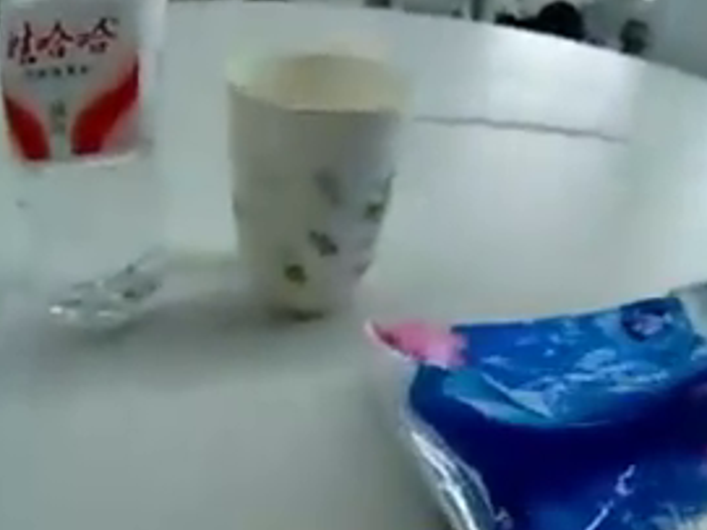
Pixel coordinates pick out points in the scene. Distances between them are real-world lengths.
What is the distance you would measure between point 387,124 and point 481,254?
0.110 m

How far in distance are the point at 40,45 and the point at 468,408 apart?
0.153 meters

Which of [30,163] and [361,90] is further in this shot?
[361,90]

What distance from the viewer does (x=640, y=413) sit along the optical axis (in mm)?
134

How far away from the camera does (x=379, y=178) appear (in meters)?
0.178

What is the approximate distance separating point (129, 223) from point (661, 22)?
1.473 meters

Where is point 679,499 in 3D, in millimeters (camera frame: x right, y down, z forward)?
(91, 67, 127)

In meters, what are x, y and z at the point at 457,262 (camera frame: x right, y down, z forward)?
(0.047, -0.001, 0.246)

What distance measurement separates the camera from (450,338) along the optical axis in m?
0.178

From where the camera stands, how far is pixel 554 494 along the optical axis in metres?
0.126

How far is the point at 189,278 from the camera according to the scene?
216mm

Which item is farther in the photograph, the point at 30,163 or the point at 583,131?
the point at 583,131

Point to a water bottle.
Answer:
[82,50]

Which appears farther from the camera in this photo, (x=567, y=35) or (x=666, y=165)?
(x=567, y=35)

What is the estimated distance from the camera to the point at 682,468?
0.133 m

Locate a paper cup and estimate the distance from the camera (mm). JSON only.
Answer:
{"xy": [314, 178], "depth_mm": 167}

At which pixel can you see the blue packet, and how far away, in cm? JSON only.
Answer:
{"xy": [606, 429], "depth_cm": 13.2}

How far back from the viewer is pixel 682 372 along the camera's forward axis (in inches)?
5.53

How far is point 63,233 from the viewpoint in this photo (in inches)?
6.49

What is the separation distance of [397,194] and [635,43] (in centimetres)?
267.6
